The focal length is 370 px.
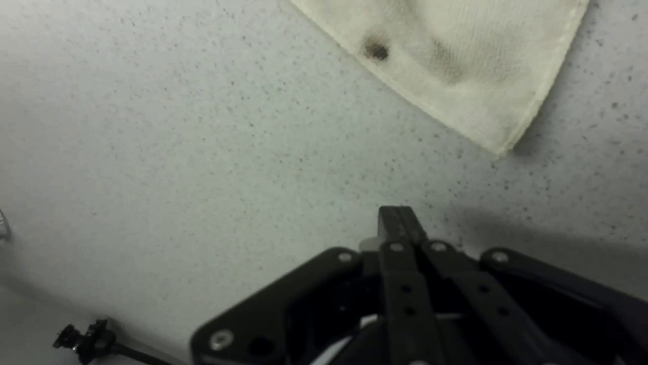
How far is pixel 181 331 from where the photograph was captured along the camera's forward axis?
396mm

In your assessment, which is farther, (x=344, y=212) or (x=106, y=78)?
(x=106, y=78)

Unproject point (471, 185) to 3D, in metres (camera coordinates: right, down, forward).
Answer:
(0.079, 0.001, 0.201)

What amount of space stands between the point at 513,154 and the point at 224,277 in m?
0.246

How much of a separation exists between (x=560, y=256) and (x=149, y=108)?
0.284 meters

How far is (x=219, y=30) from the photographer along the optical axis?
0.224 m

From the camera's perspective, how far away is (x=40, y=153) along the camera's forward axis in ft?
1.192

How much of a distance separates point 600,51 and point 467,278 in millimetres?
121

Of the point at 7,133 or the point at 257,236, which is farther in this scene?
the point at 7,133

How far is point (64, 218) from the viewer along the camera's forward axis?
40.1cm

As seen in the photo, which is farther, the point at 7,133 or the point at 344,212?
the point at 7,133

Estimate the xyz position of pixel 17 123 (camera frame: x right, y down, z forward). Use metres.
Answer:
(-0.295, -0.057, 0.356)

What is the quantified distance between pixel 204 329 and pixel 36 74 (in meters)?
0.334

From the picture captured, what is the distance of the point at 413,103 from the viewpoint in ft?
0.633

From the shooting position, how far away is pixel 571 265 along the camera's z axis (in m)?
0.195

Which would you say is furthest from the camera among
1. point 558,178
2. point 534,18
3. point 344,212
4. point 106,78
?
point 106,78

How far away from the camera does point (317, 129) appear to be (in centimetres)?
22.5

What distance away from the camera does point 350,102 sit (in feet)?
0.686

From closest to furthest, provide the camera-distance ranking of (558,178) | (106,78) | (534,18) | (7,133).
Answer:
(534,18), (558,178), (106,78), (7,133)

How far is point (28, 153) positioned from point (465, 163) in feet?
1.353

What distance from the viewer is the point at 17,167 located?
393mm

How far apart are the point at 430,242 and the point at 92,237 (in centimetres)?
39.0

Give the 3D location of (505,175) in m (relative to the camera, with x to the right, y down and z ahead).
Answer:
(0.093, -0.004, 0.191)
